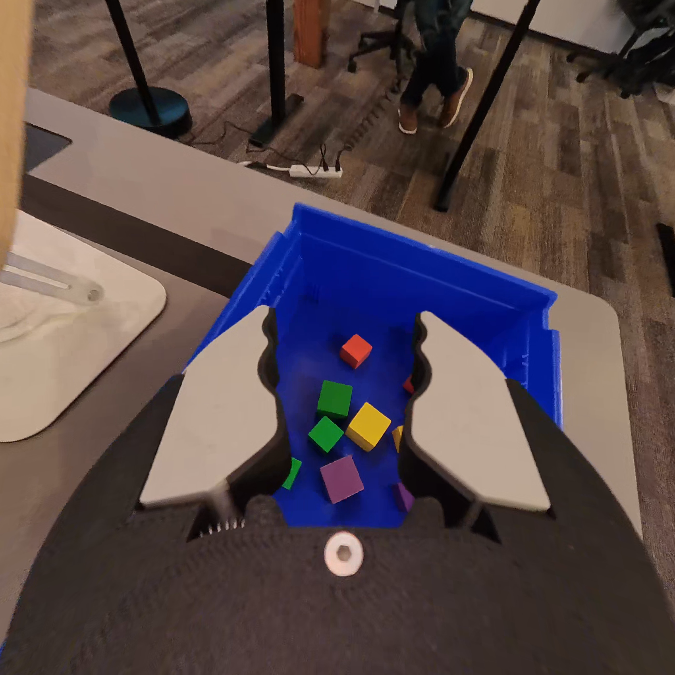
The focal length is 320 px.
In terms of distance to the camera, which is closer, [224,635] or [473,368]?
[224,635]

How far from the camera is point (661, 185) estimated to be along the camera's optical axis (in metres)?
2.05

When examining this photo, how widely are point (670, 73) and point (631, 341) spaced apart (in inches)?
121.58

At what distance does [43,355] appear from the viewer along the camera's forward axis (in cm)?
26.9

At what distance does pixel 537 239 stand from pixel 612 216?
62.0cm

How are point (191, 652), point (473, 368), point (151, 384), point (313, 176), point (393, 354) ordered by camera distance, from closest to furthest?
point (191, 652), point (473, 368), point (151, 384), point (393, 354), point (313, 176)

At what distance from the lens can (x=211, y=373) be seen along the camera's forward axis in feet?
0.30

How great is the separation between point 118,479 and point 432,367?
8.0 centimetres

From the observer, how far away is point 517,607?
4.5 cm

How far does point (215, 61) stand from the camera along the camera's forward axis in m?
2.06

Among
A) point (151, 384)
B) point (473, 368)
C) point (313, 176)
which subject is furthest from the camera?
point (313, 176)

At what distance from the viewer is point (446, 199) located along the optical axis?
1636 millimetres

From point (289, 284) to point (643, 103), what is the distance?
4.06 meters

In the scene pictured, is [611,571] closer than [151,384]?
Yes

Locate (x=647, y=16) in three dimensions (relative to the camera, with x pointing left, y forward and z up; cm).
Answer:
(-230.3, 226.8, 238.5)

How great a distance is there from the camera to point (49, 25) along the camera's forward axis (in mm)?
2005

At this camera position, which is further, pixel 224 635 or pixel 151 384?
pixel 151 384

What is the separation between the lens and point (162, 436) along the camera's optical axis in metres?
0.07

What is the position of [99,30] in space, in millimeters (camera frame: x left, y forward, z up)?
(1534, 2052, 1991)

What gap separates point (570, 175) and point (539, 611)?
263.6cm

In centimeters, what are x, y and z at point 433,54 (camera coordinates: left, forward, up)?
(-50.5, 162.4, 147.9)

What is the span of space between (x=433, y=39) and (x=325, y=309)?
6.473 feet

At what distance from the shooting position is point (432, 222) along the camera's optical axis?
63.30 inches
